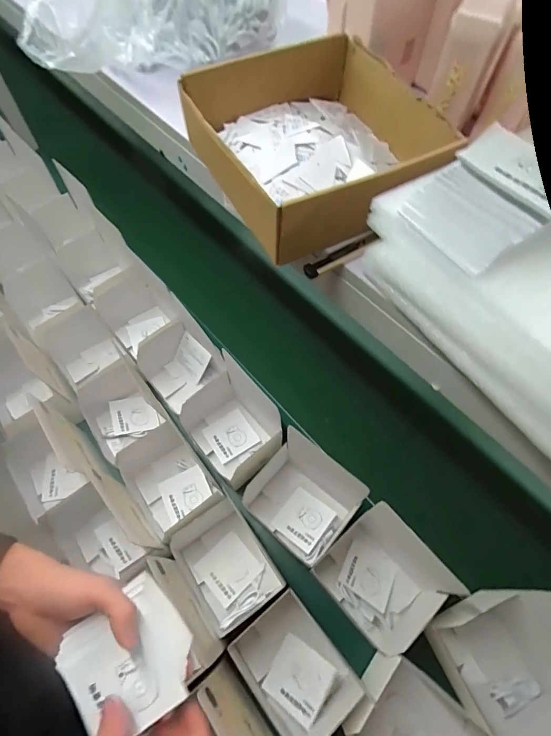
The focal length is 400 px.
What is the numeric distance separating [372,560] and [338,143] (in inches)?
23.59

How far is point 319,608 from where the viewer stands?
2.111ft

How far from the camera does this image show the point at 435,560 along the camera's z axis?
2.123 ft

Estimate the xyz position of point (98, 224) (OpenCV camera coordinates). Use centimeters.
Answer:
(-37.3, -30.3, 85.0)

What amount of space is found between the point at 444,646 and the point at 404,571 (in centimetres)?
10.7

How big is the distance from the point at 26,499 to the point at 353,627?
1.864 feet

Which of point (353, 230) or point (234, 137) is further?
point (234, 137)

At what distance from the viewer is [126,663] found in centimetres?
35.8

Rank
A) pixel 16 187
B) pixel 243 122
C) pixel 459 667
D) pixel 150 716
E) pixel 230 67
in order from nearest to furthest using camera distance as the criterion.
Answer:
pixel 150 716, pixel 230 67, pixel 243 122, pixel 459 667, pixel 16 187

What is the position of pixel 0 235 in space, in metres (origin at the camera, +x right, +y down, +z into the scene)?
(-0.627, -0.301, 0.917)

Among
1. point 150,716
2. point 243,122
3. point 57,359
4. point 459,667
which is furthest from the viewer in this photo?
point 57,359

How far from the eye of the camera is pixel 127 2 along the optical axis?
0.409 metres

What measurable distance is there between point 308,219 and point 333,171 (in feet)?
0.338

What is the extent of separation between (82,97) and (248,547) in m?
1.626

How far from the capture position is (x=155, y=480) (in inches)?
28.37

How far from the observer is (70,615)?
0.358 meters

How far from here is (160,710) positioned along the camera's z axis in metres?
0.348

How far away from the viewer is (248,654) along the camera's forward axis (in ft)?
2.047

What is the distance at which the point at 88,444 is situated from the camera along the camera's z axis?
27.76 inches

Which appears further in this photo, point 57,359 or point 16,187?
point 16,187

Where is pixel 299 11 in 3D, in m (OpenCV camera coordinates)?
(0.030, -0.450, 0.509)

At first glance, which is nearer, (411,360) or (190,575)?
(411,360)

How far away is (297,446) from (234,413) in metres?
0.161
